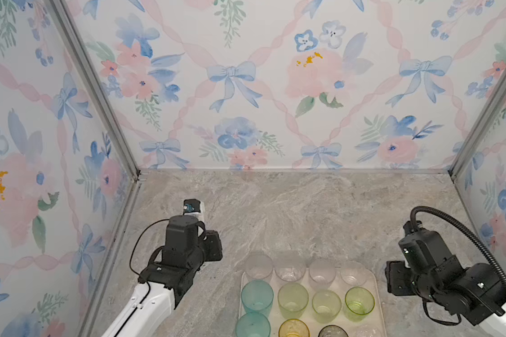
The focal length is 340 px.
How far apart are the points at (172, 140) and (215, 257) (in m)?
0.588
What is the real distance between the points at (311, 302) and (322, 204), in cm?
40.6
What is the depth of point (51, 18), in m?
0.827
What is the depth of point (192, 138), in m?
1.174
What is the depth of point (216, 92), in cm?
103.8
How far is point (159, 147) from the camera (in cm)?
120.6
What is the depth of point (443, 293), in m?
0.525
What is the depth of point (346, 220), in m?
1.113
